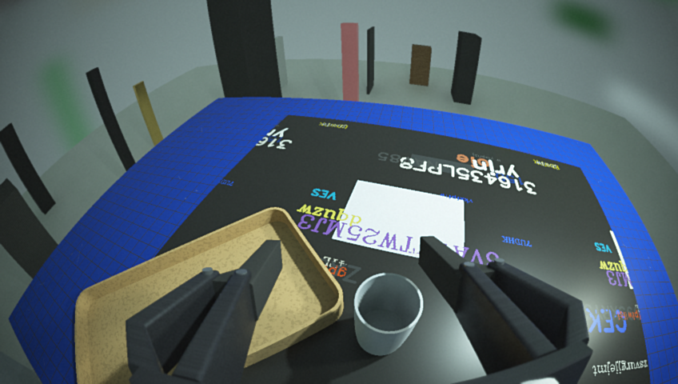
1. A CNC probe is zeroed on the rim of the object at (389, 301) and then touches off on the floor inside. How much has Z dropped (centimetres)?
4.7 cm
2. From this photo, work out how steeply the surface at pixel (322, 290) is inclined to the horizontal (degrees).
0°
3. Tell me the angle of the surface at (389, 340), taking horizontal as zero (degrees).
89°
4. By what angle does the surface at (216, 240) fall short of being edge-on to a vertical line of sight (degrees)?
0°
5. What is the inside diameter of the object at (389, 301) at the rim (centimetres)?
3.6 cm
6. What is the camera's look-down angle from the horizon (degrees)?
41°
